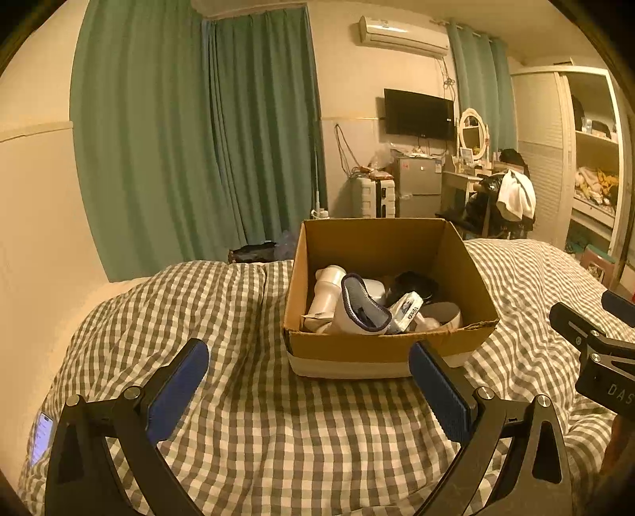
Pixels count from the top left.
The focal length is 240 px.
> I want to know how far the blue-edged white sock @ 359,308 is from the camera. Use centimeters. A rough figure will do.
That's 20 cm.
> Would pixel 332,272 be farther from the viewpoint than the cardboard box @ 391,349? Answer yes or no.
Yes.
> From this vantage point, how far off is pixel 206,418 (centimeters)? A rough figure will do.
It's roughly 21 cm from the lens.
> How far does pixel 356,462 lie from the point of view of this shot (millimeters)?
I'd say 178 mm.
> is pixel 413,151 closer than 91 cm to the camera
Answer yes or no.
No.
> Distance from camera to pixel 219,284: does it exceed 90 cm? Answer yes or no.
No.
